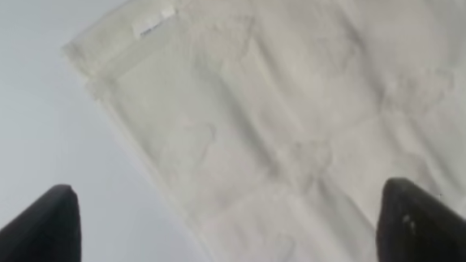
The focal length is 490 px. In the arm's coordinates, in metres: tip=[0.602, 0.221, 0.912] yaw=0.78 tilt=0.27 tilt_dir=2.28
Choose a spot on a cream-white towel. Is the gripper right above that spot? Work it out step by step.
Cream-white towel: at (286, 76)
Where the gripper would land: (209, 92)
Error right in the image ≈ 0.046 m
Error up in the image ≈ 0.009 m
Image right, in the arm's axes = (cos(yaw), sin(yaw)) = (cos(0.78), sin(0.78)) = (0.711, 0.703)
Image up, in the arm's axes = (-sin(yaw), cos(yaw)) = (-0.703, 0.711)
Move = error right · image right + error up · image up = 0.046 · (0.711, 0.703) + 0.009 · (-0.703, 0.711) = (0.026, 0.039) m
New position = tip + move = (0.602, 0.221) + (0.026, 0.039) = (0.628, 0.260) m
Distance to move = √(0.026² + 0.039²) = 0.047 m
Lined up (within 0.02 m)? 0.047 ≥ 0.02, so no
